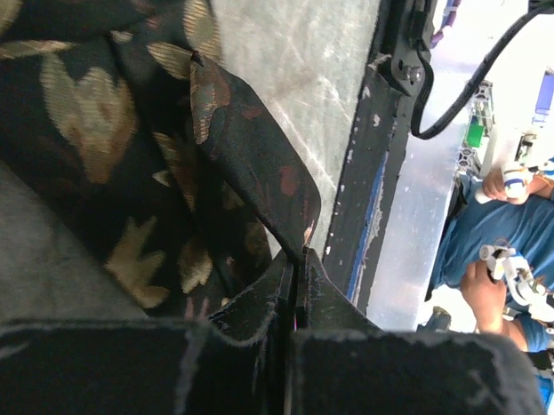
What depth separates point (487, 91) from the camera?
648 millimetres

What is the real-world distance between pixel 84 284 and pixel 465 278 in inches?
43.54

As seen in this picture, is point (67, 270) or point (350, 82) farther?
point (350, 82)

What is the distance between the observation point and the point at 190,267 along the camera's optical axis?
13.3cm

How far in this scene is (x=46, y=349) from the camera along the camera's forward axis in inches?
1.36

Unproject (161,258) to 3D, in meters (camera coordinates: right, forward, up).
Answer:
(-0.035, 0.122, -0.016)

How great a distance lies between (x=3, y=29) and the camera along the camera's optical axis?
0.250ft

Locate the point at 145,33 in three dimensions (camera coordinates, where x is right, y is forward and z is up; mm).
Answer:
(-33, 99, 44)

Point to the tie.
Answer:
(92, 127)

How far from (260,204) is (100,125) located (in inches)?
1.76

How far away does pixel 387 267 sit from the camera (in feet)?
1.251

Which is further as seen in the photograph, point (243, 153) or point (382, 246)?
point (382, 246)

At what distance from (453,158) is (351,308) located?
1.954 feet

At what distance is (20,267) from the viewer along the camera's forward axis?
93mm

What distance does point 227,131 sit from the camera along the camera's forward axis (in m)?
0.104

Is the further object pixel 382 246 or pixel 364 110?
pixel 382 246

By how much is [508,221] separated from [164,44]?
3.758ft

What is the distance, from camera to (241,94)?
0.365ft
